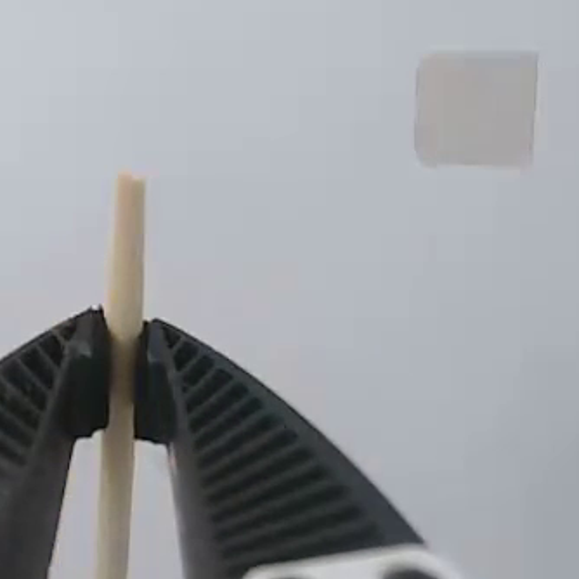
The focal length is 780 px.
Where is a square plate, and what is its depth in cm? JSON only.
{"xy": [477, 111], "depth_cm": 41.2}
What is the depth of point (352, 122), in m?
0.437
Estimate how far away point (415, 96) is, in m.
0.423
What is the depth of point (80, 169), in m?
0.497
